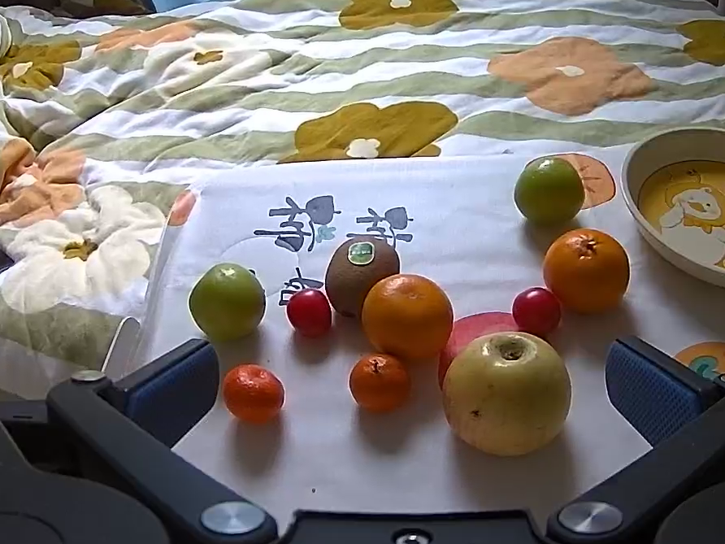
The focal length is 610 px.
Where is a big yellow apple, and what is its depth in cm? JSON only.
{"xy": [505, 393], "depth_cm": 30.8}
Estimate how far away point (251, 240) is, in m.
0.49
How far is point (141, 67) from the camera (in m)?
1.15
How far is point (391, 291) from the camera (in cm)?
38.1
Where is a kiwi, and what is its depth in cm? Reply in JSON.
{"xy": [362, 272], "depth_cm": 41.3}
